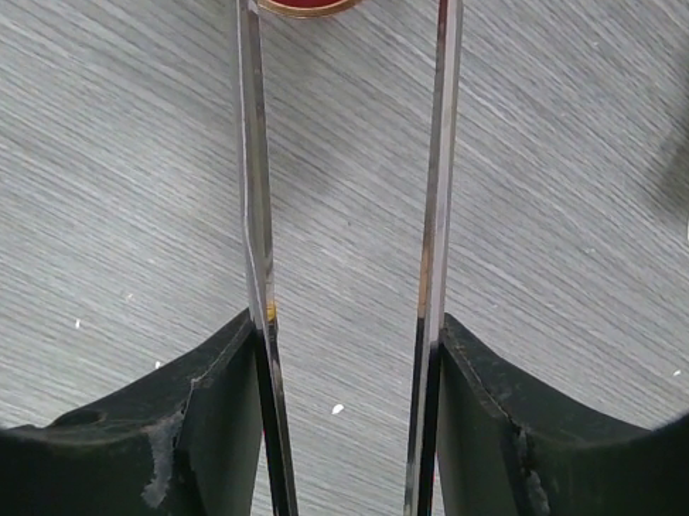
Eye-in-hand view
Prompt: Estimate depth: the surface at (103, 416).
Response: Around 7.6 centimeters.

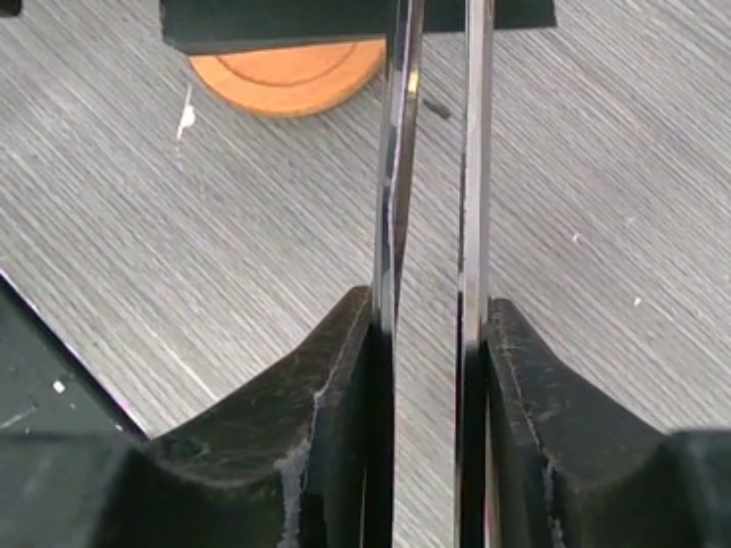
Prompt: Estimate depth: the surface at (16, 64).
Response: Around 34.0 centimeters.

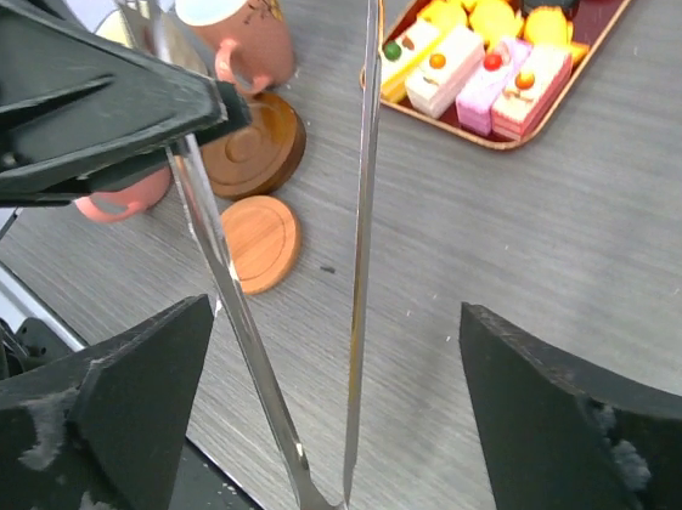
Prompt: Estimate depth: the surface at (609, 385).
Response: Around 8.2 centimeters.

